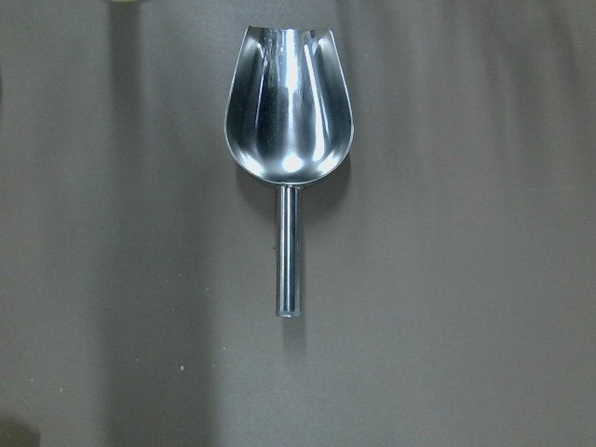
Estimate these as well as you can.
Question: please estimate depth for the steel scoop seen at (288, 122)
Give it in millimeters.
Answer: approximately 335 mm

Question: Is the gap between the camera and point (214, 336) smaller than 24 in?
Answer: yes

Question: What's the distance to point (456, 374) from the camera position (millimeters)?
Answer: approximately 354 mm

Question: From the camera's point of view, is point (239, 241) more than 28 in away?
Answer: no

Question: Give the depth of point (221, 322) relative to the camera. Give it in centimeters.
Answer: approximately 35.0 cm

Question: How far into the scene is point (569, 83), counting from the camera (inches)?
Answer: approximately 14.7 in

